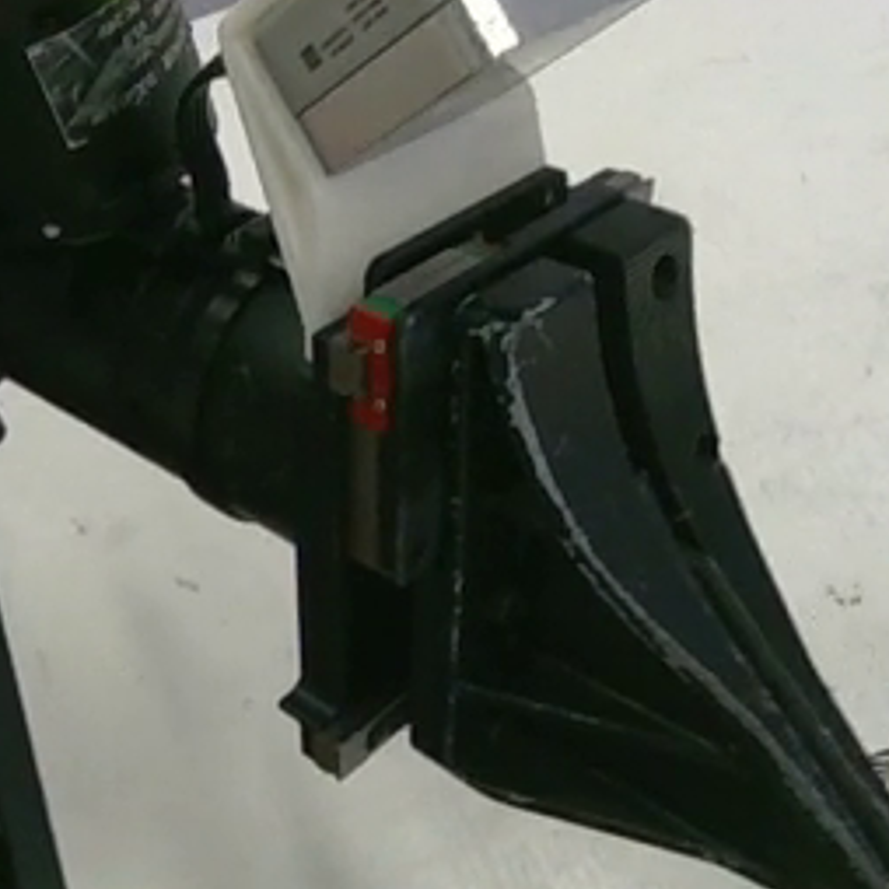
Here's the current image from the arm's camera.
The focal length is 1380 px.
How wide is the small dark label near x=99, y=68, so I know how far to open the claw? Answer: 17 millimeters
Along the viewing direction, how far away is the small dark label near x=99, y=68? Answer: 219 millimeters
